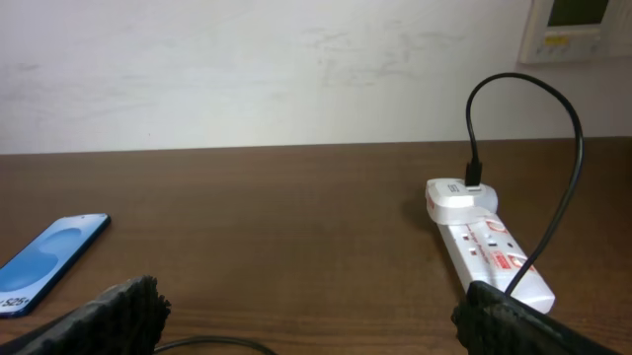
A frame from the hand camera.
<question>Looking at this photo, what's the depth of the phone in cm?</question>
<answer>34.3</answer>
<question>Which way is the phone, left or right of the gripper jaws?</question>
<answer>left</answer>
